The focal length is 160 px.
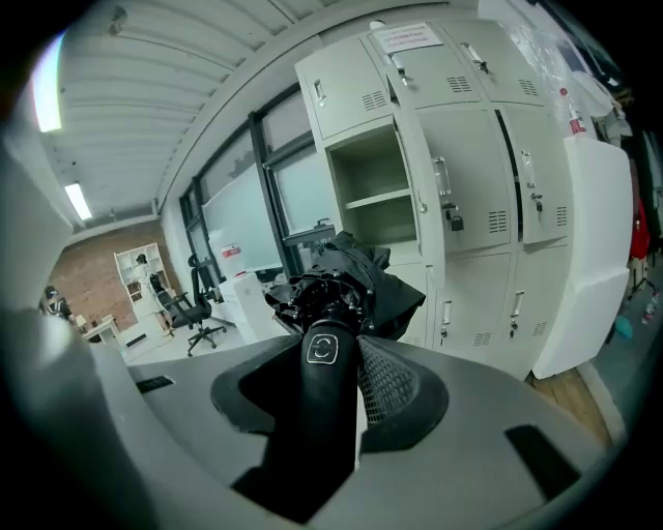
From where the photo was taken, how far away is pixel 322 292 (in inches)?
4.85

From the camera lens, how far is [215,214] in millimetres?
2082

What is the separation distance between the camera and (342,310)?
11.7 cm

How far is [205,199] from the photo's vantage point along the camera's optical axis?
7.020ft

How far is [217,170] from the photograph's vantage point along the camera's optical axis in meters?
1.837

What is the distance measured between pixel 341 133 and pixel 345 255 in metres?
0.523

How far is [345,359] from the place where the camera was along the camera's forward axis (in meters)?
0.090

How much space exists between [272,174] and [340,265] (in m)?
1.728

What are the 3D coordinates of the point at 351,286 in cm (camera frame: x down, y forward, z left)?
(1.9, 12.3, -1.5)

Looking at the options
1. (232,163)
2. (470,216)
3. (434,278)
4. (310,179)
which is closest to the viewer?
(434,278)

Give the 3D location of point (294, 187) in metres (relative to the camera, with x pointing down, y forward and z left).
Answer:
(-0.727, 1.411, 0.366)

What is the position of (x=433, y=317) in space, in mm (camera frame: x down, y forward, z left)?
(200, 497, -368)

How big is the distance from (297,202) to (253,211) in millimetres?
664

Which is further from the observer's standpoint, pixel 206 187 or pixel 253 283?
pixel 206 187

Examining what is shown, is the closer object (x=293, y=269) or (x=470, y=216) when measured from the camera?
(x=470, y=216)

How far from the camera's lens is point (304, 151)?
4.124 feet

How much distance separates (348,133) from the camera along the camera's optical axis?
0.430 m

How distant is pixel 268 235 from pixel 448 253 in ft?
5.579

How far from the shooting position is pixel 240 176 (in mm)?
1652

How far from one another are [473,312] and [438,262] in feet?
1.365

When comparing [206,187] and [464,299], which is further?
[206,187]

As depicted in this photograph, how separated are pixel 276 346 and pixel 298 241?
1.479 m

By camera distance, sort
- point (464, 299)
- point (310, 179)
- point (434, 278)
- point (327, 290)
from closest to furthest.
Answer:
point (327, 290)
point (434, 278)
point (464, 299)
point (310, 179)
